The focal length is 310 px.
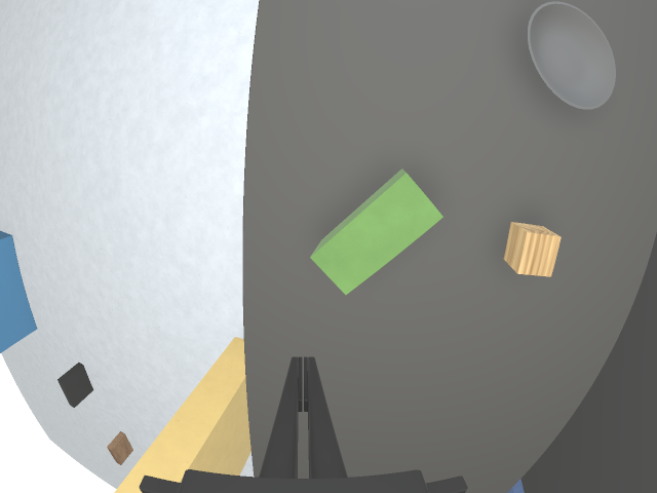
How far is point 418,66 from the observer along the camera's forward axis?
0.909ft

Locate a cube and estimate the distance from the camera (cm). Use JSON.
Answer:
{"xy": [532, 250], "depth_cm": 27.1}

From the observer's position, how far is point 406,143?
30.5 centimetres

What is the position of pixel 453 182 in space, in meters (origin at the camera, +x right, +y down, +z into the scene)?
(0.133, -0.068, 0.309)

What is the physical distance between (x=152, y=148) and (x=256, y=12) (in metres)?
0.626

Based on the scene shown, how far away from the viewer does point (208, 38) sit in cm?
85.1

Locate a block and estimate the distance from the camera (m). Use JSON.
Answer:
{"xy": [376, 232], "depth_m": 0.279}

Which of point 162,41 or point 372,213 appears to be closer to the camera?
point 372,213

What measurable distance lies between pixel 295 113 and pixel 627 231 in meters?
0.451

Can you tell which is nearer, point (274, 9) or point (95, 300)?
point (274, 9)

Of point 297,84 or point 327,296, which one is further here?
point 327,296

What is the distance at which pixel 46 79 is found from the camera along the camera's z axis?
991mm

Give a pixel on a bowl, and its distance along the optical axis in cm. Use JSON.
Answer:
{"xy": [572, 54], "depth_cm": 22.9}

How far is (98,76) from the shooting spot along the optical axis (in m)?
0.950

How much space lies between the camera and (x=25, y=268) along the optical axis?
146.1 cm

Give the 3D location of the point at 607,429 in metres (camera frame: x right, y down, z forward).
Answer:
(0.720, 0.461, 0.466)

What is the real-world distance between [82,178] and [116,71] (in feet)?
1.740

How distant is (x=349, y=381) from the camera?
41.2 centimetres

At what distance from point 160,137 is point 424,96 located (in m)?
1.042

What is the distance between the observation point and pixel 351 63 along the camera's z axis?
28.8 cm
